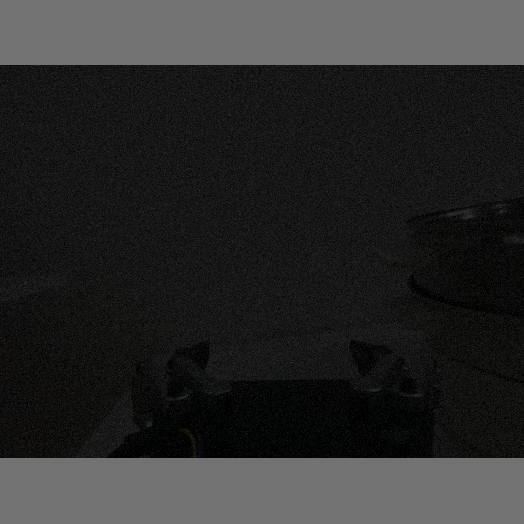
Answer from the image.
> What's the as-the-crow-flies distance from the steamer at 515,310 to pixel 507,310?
Roughly 0.6 centimeters.
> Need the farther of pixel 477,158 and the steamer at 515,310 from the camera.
Pixel 477,158.
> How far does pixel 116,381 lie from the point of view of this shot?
Roughly 75.4 centimeters.
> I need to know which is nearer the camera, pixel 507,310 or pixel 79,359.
Pixel 507,310.
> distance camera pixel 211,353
Roughly 67.3 centimeters.
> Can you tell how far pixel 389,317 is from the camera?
Roughly 70.3 centimeters.
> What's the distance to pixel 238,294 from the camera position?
Roughly 71.0 centimeters.
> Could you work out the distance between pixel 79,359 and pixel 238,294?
Roughly 37.5 centimeters.
